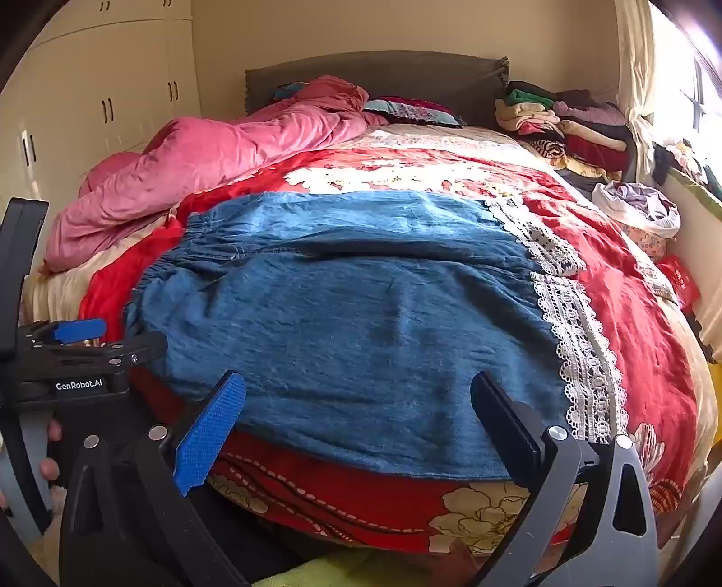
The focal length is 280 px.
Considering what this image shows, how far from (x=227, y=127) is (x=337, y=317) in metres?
0.64

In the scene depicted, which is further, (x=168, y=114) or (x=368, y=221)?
(x=168, y=114)

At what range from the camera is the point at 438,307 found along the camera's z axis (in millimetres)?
220

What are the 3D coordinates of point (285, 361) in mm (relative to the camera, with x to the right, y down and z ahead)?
(-54, 47, 195)

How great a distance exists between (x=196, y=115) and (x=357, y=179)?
2.91 meters

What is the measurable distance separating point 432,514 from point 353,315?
0.17 metres

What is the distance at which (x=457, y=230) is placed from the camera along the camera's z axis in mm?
325

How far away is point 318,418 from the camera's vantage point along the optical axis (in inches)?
6.60

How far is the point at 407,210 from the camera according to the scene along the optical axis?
353 mm

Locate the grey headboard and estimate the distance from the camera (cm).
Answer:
[429, 76], 151.0 cm

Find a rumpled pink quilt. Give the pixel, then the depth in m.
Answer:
(202, 167), 0.506 m

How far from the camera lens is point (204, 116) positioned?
7.076 ft

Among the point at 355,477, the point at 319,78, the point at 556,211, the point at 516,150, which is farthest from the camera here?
the point at 319,78

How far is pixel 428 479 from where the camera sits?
0.462 ft

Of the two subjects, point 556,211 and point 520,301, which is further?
point 556,211

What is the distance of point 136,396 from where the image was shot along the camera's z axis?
205mm

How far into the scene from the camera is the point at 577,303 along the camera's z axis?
0.681 ft

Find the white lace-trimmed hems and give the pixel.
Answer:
(572,343)

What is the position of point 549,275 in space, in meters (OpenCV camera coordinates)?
(0.200, -0.022, 0.239)

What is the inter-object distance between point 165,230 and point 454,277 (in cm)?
46.8
